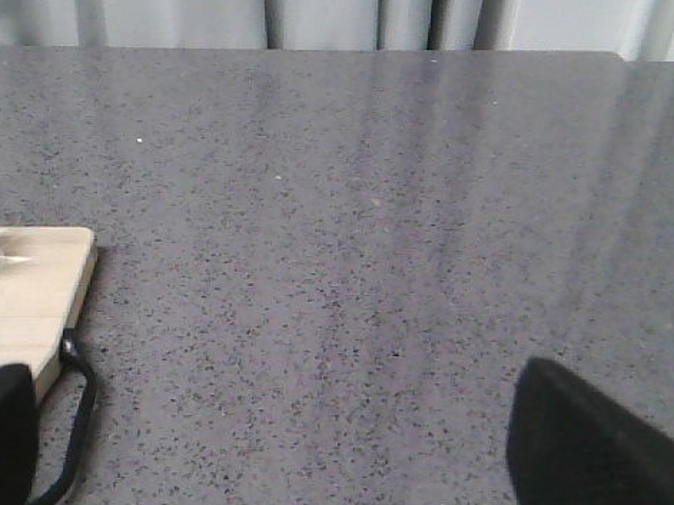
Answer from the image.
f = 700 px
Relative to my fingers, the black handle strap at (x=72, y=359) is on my left.
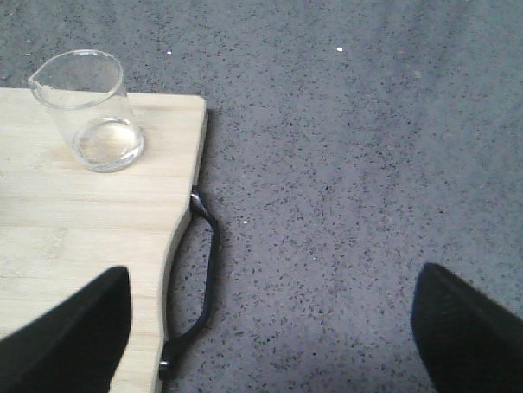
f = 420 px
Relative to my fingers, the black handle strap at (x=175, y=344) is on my left.
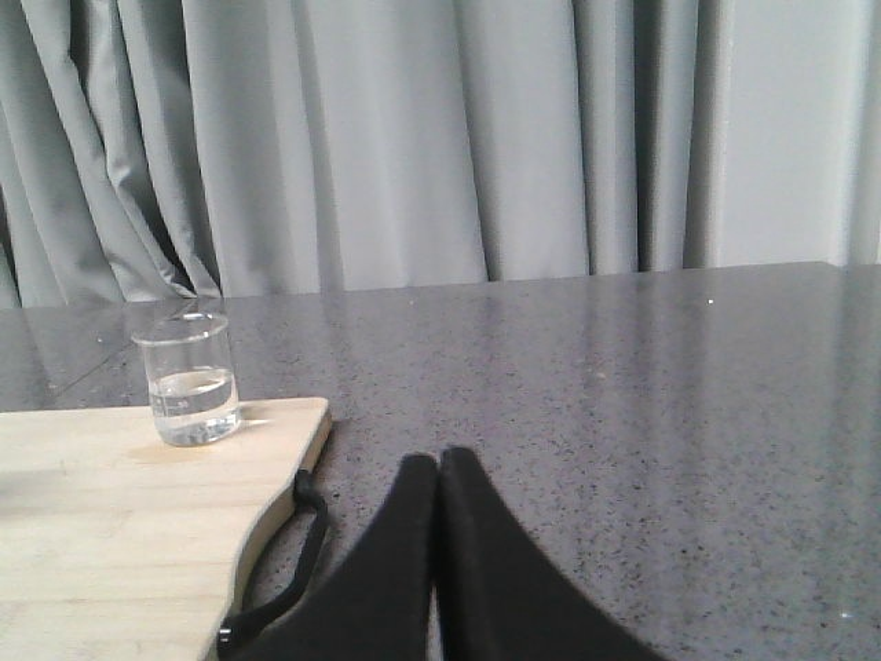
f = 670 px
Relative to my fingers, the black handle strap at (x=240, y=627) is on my left.
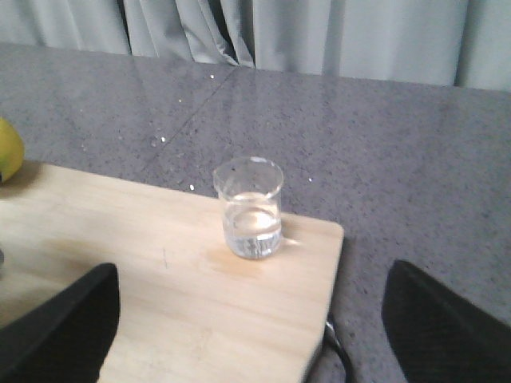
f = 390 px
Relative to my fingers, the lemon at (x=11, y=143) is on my left.
